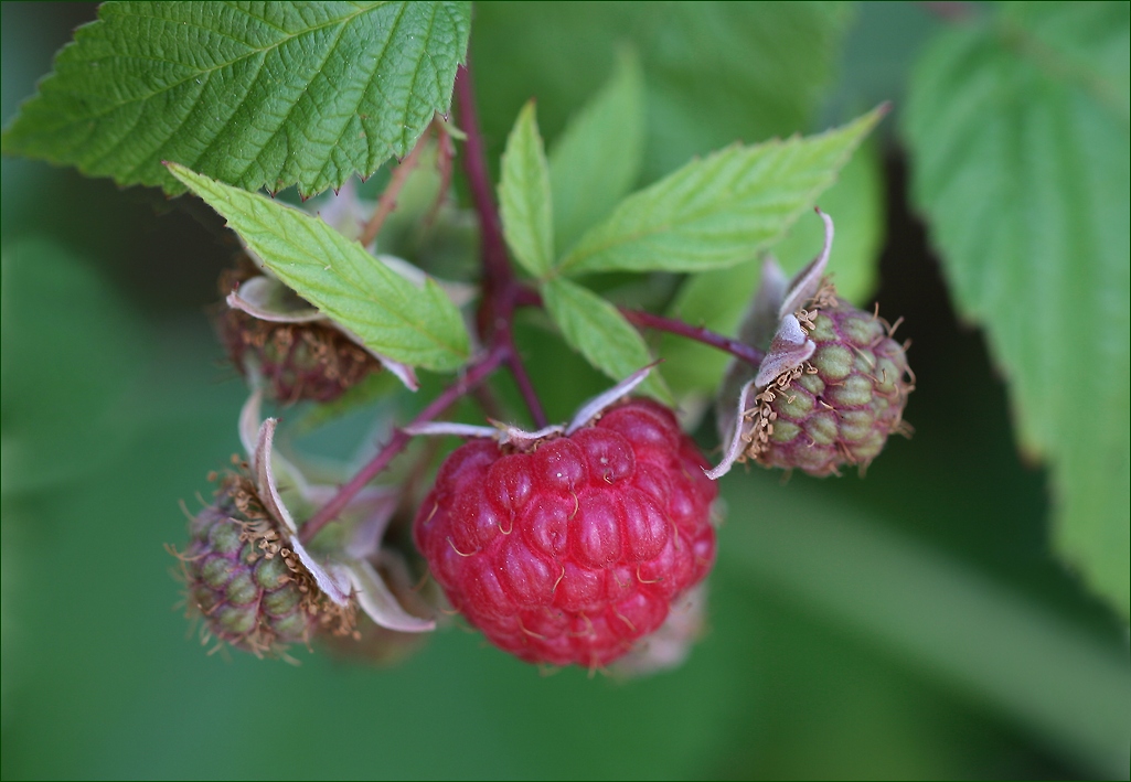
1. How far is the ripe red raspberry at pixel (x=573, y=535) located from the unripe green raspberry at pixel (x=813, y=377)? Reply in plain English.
Between the ripe red raspberry at pixel (x=573, y=535) and the unripe green raspberry at pixel (x=813, y=377), the distance is 1.7 cm.
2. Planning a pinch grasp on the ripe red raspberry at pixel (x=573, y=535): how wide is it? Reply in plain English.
A grasp on the ripe red raspberry at pixel (x=573, y=535) requires a jaw opening of about 1.8 cm.
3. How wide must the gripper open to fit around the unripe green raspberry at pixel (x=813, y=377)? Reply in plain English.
Edge to edge, the unripe green raspberry at pixel (x=813, y=377) spans 1.1 cm.
